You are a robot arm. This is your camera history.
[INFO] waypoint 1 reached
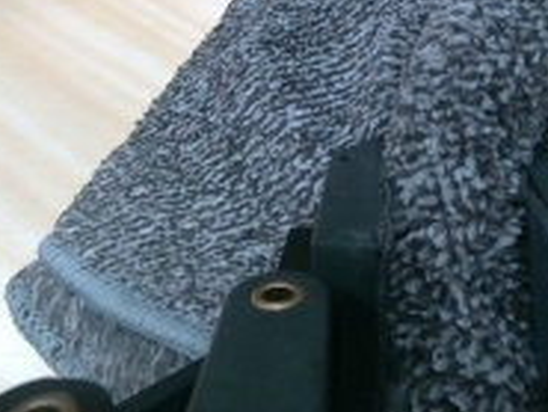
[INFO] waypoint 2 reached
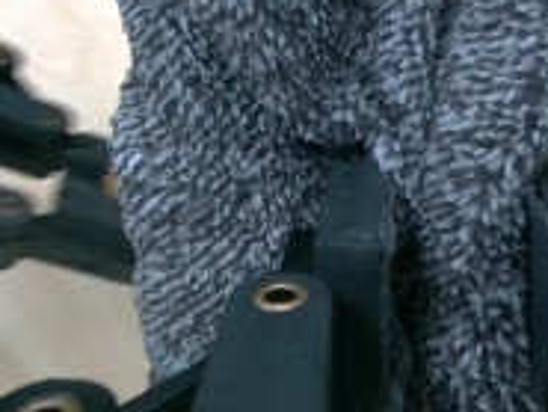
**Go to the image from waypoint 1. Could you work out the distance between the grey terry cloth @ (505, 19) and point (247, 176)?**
That's roughly 5.2 cm.

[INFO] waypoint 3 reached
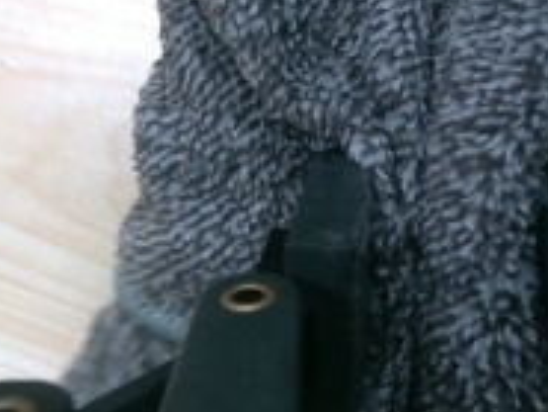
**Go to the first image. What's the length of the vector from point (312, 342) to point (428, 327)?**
Just about 2.2 cm.

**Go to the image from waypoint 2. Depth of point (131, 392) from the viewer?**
Point (131, 392) sits about 24.9 cm away.

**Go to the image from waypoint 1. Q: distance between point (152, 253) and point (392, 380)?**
I get 5.3 cm.

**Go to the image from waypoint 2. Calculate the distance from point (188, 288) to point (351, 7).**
4.5 cm

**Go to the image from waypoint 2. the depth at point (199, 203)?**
Looks like 9.2 cm.

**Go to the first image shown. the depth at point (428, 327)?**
7.9 cm or so.

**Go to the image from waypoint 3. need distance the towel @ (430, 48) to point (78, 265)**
About 10.0 cm, straight-line.

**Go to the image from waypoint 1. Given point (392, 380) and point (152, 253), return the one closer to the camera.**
The closer one is point (392, 380).

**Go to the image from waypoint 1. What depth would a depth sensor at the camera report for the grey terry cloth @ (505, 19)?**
8.2 cm.

